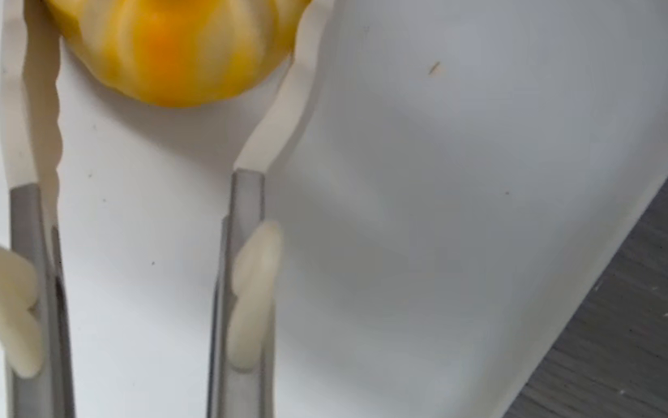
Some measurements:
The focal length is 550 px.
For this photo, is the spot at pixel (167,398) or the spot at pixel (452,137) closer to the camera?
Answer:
The spot at pixel (167,398), it seems.
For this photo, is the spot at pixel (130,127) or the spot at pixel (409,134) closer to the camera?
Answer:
The spot at pixel (130,127), it seems.
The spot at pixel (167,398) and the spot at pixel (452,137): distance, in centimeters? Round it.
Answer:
Just about 12 cm.
